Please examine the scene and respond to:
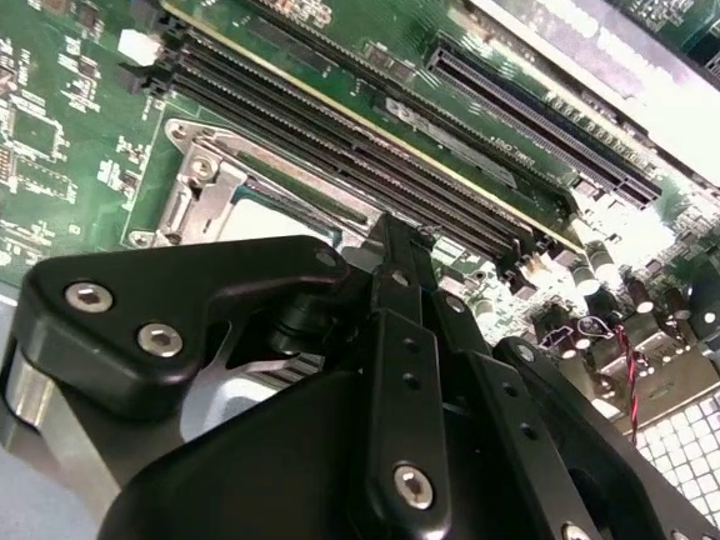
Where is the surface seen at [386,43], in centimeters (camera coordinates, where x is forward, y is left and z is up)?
(14.7, -0.8, 6.7)

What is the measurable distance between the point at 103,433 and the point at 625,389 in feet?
0.695

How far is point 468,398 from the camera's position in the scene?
94 millimetres

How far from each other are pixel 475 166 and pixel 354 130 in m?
0.043

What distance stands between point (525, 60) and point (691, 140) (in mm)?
34

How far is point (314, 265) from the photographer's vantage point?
107mm

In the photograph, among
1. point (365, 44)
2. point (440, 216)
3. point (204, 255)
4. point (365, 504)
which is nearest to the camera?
point (365, 504)

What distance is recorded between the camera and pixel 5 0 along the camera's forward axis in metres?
0.147

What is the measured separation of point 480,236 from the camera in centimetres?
18.6

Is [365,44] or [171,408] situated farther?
[365,44]

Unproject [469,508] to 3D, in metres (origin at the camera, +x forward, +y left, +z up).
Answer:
(0.072, -0.016, -0.035)

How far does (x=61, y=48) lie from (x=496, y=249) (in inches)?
6.35

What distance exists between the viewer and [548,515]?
6.6cm

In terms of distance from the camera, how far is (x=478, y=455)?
0.272 feet

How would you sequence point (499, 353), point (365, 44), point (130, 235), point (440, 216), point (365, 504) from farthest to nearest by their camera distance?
point (130, 235), point (440, 216), point (365, 44), point (499, 353), point (365, 504)

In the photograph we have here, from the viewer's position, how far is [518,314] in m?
0.215

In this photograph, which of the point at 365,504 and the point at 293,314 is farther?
the point at 293,314

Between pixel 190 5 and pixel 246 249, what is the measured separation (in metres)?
0.066

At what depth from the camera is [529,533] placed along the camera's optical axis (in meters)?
0.065

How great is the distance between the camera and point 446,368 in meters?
0.105

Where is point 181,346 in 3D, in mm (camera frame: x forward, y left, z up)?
(71, 26, -11)

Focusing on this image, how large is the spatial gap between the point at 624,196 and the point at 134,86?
0.156 m
